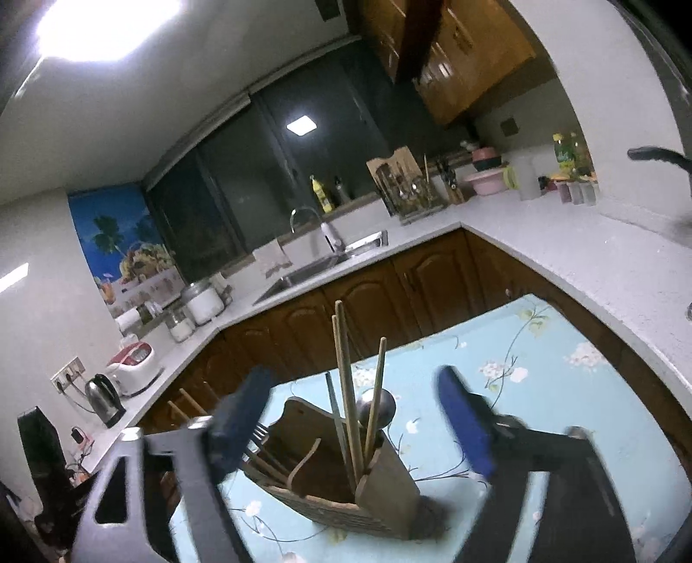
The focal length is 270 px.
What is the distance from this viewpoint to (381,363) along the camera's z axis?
18.5 cm

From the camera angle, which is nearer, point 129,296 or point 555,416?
point 555,416

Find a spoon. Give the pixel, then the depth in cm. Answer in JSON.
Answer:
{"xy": [387, 409], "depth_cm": 20.3}

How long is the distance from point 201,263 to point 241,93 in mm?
1477

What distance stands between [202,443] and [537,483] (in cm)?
30.8

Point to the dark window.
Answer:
(268, 173)

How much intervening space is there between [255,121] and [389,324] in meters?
1.760

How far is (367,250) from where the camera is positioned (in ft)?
4.341

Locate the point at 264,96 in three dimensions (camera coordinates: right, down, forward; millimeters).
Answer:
(-666, -1527, 1524)

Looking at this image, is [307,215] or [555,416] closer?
[555,416]

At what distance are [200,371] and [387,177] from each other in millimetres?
1456

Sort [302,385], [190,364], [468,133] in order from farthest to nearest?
[468,133] → [190,364] → [302,385]

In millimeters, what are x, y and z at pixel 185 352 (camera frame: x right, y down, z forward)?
(-931, 310, 1264)

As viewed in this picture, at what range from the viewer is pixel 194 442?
6.8 cm

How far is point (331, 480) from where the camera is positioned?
0.728ft

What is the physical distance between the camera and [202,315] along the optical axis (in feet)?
5.504

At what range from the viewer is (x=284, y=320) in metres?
1.367

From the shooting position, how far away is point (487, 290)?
3.573 ft

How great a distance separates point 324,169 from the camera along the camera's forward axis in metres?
1.696
